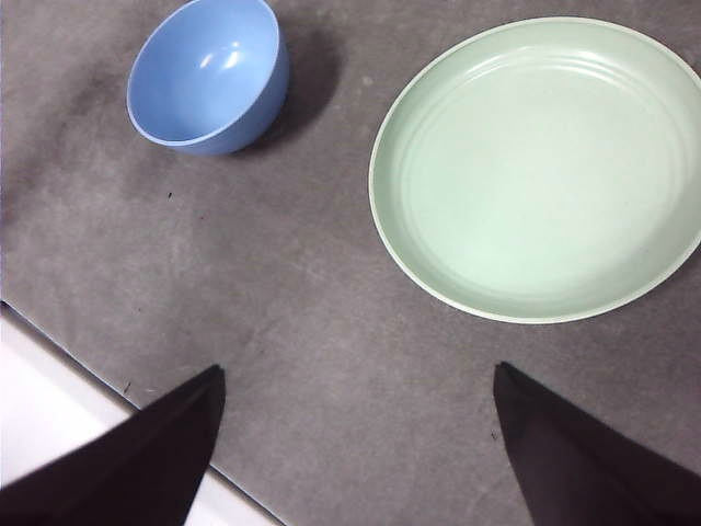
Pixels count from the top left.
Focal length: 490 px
Find the gripper-frame vertical offset from the pointing axis to the green plate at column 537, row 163. (in cm)
up by 1.5cm
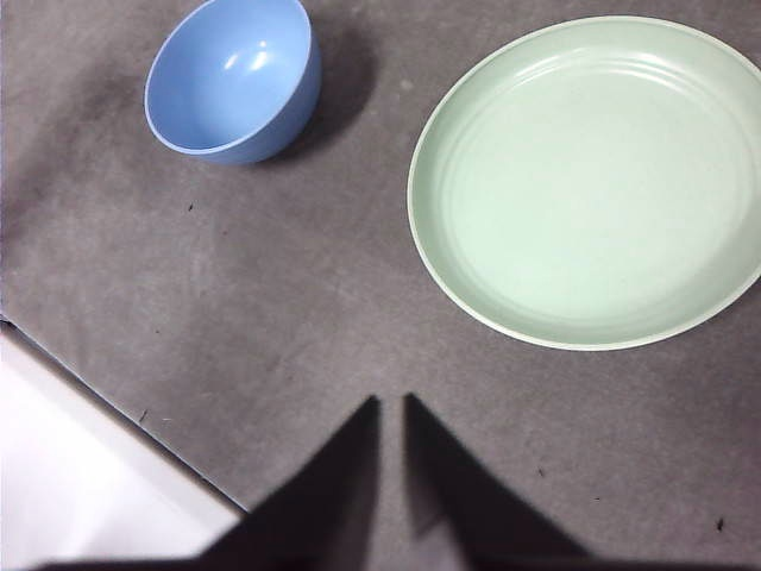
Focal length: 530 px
Find the gripper-frame vertical offset from the pointing axis to the green plate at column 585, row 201. (in cm)
up by 0.3cm
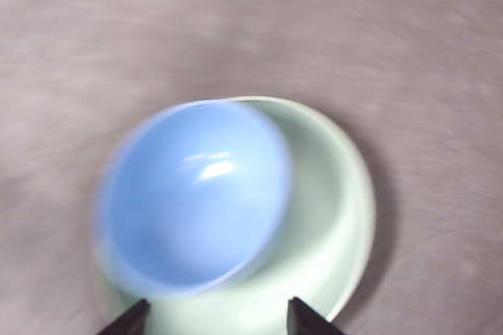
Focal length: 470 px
Find the gripper-frame vertical offset from the pointing axis to the green plate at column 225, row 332. (in cm)
down by 11.9cm
